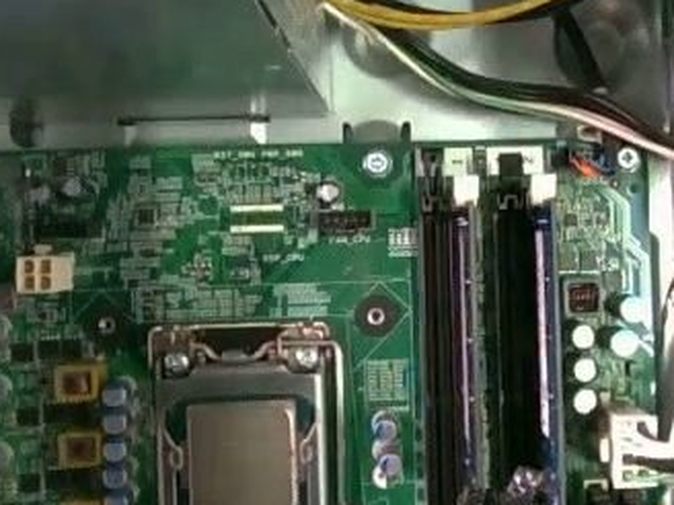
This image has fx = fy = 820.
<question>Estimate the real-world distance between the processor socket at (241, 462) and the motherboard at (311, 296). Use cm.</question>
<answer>Approximately 4.9 centimetres.</answer>
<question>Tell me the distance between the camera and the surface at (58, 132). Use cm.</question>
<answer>Approximately 24.7 centimetres.</answer>
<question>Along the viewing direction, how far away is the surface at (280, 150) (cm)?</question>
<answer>Approximately 23.6 centimetres.</answer>
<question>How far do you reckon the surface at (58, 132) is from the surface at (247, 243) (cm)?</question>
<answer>Approximately 6.5 centimetres.</answer>
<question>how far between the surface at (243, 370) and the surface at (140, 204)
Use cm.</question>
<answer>Approximately 5.5 centimetres.</answer>
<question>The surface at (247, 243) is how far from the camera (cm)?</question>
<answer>Approximately 23.7 centimetres.</answer>
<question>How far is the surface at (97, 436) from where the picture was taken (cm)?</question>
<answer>Approximately 23.5 centimetres.</answer>
